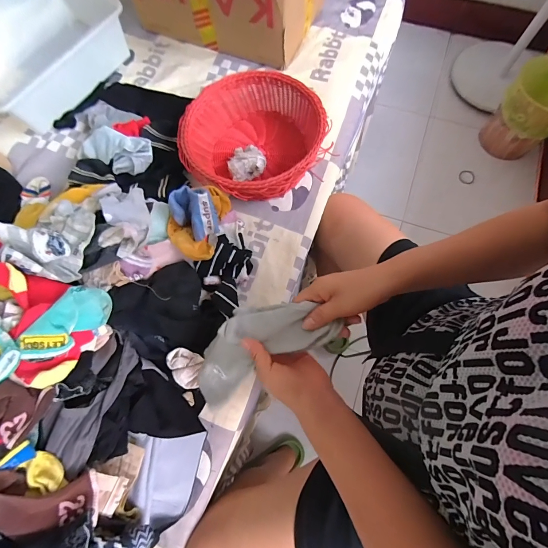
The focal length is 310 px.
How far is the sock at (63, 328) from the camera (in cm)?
41.4
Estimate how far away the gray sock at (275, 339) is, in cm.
41.6
